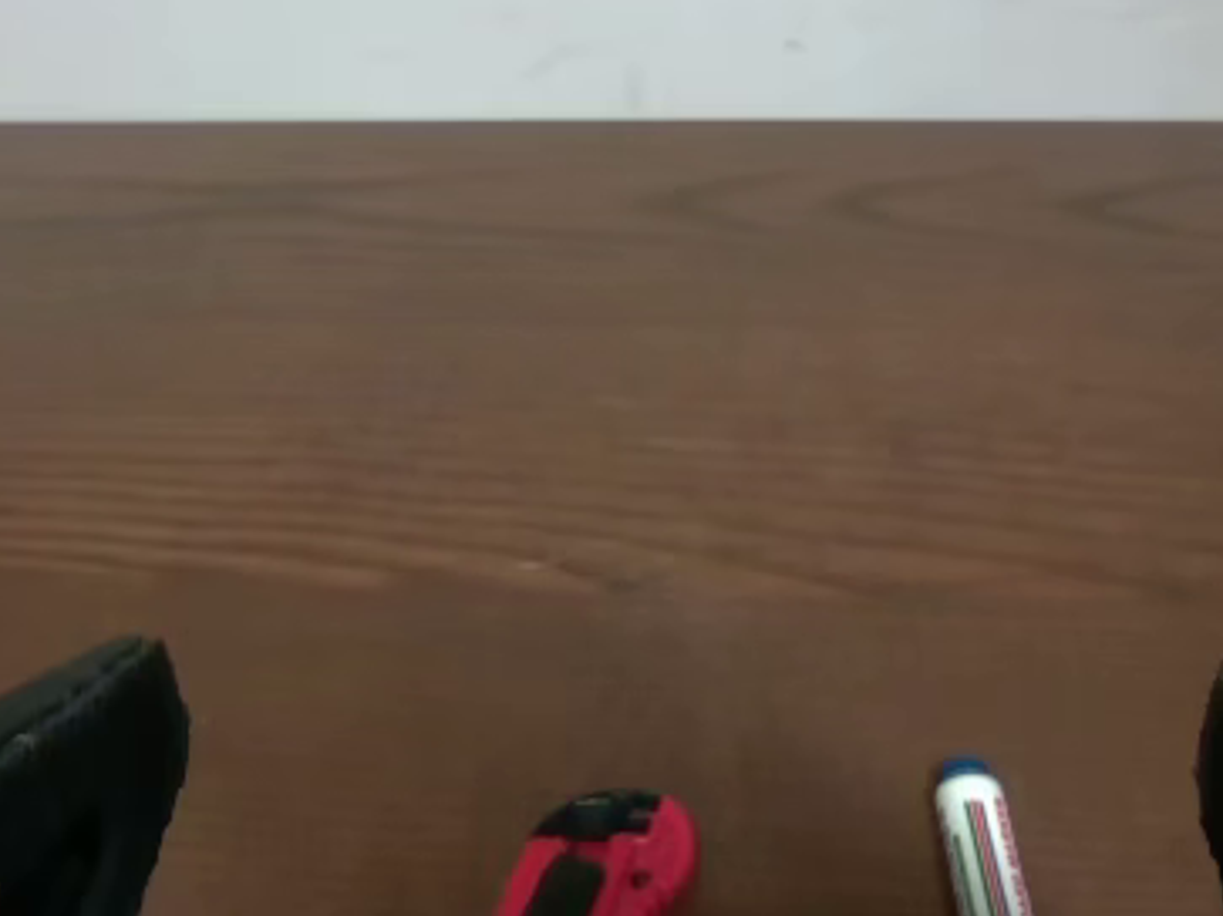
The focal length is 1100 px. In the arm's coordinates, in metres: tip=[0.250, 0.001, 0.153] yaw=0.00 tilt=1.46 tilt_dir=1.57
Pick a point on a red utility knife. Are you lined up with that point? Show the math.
Red utility knife: at (611, 853)
Spot straight below the gripper: below the picture
Offset right in the picture ~ -0.019 m
Offset up in the picture ~ 0.079 m
Picture right, in the arm's axes = (cos(yaw), sin(yaw)) = (cos(0.00), sin(0.00)) = (1.000, 0.000)
Picture up, in the arm's axes = (-sin(yaw), cos(yaw)) = (0.000, 1.000)
Move = offset right * picture right + offset up * picture up = -0.019 * (1.000, 0.000) + 0.079 * (0.000, 1.000) = (-0.019, 0.079) m
New position = tip + move = (0.250, 0.001) + (-0.019, 0.079) = (0.231, 0.080) m
Length of the move = sqrt((-0.019)**2 + 0.079**2) = 0.081 m
Lined up (within 0.02 m)? 0.081 >= 0.02, so no
